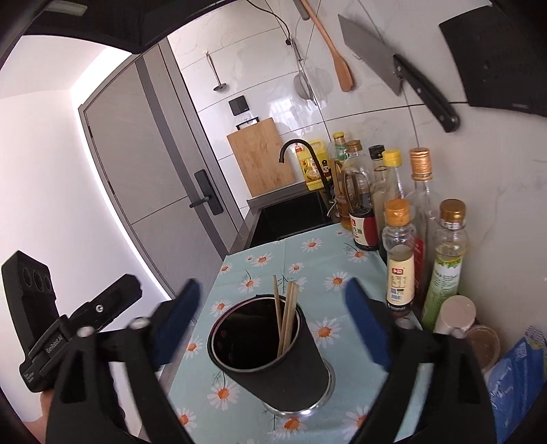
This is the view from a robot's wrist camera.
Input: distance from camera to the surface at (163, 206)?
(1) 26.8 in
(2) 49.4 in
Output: 2
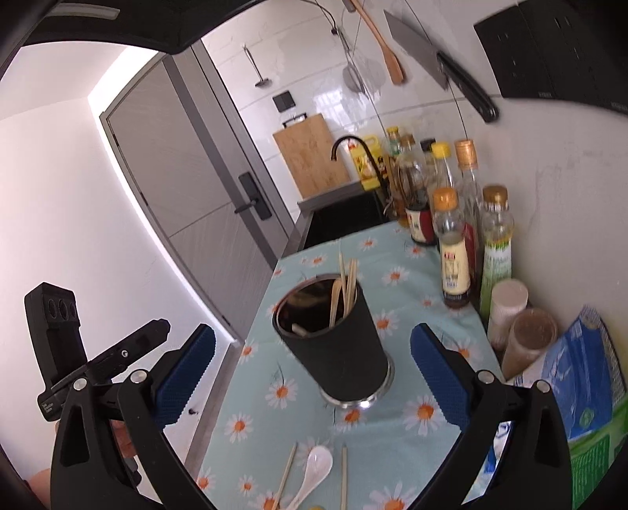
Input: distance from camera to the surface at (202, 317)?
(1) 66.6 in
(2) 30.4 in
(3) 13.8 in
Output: 1
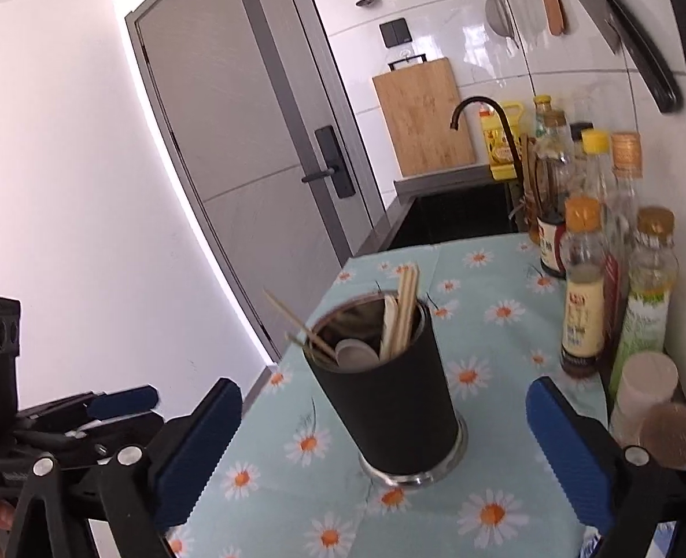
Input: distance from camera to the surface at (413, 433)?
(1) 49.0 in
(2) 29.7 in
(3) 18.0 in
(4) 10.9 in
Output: 4
